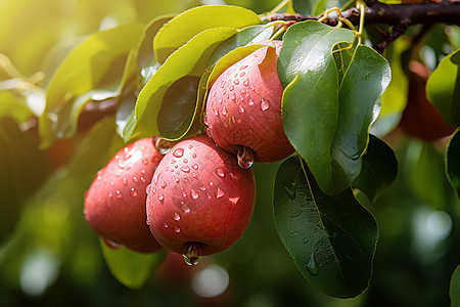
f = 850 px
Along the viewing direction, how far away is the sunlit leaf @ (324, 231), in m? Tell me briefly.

0.518m, roughly.

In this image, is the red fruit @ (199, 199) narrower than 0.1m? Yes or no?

yes

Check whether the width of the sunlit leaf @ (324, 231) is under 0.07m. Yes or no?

yes

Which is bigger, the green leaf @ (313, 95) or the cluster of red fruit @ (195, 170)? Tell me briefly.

The cluster of red fruit comes out bigger.

